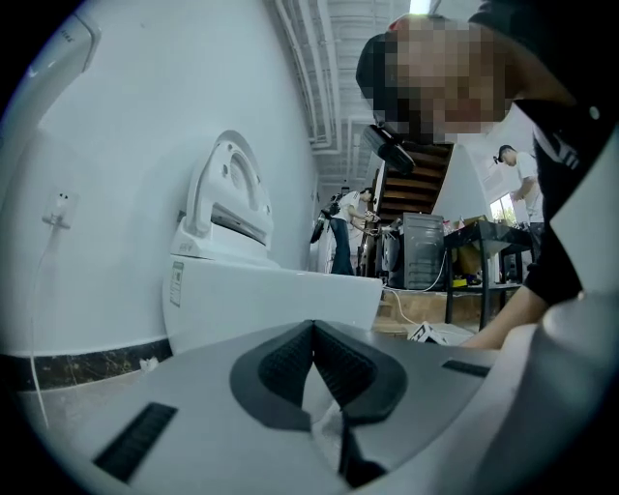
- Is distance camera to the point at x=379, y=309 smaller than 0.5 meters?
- nope
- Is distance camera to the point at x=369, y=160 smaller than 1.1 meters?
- nope
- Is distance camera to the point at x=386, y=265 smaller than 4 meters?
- yep
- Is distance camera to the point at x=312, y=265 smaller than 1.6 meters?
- nope
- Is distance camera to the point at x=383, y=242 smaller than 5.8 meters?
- yep
